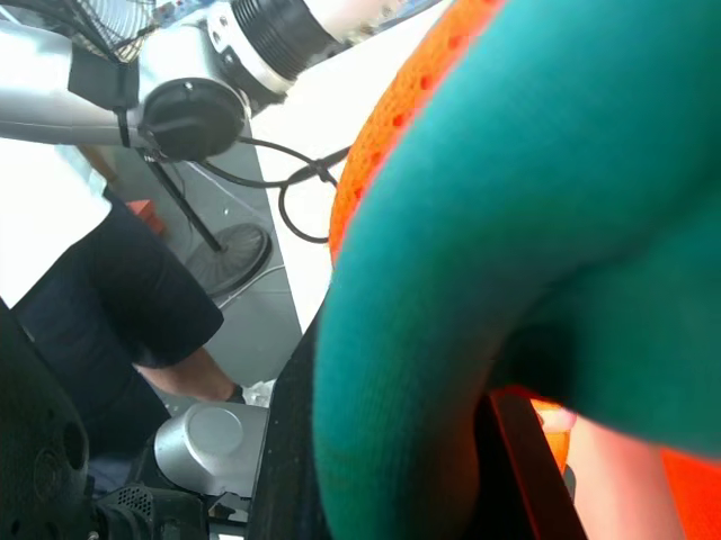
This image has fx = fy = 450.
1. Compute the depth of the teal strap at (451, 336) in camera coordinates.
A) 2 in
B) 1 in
A
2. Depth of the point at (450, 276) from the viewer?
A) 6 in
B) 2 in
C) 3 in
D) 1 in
B
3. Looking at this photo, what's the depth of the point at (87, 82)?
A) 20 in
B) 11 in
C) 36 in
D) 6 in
B
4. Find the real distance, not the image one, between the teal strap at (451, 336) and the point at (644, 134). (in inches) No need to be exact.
1 in
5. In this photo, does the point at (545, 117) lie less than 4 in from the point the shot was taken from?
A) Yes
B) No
A
